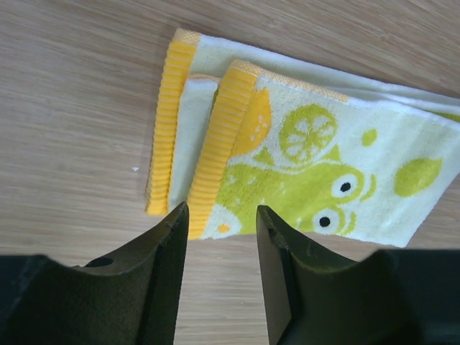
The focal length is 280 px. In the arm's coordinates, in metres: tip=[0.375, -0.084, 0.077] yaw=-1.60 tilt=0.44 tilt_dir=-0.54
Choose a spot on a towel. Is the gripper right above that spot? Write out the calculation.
Towel: at (346, 165)
Going straight down, the gripper lands at: (212, 178)
Gap right in the image ≈ 0.106 m
Gap up in the image ≈ -0.010 m, ignoring height (the point only appears above the landing spot because of the viewpoint)
Image right, in the arm's axes = (cos(yaw), sin(yaw)) = (cos(-1.60), sin(-1.60)) = (-0.029, -1.000)
Image up, in the arm's axes = (-sin(yaw), cos(yaw)) = (1.000, -0.029)
Move = gap right × image right + gap up × image up = 0.106 × (-0.029, -1.000) + (-0.010) × (1.000, -0.029) = (-0.013, -0.106) m
Goal = tip + move = (0.375, -0.084) + (-0.013, -0.106) = (0.362, -0.190) m
Distance to move = √((-0.013)² + (-0.106)²) = 0.107 m
Lined up (within 0.02 m)? 0.107 ≥ 0.02, so no
